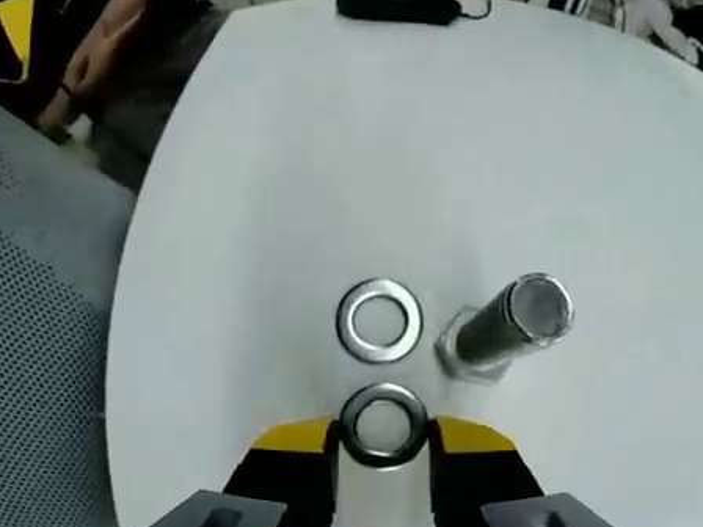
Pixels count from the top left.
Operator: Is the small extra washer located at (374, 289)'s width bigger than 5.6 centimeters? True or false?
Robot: false
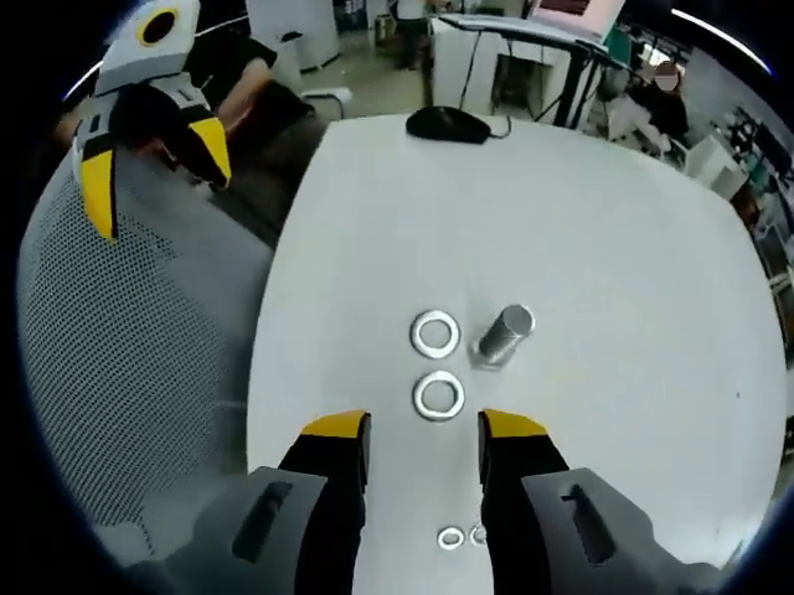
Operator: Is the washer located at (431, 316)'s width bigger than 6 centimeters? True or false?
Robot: false
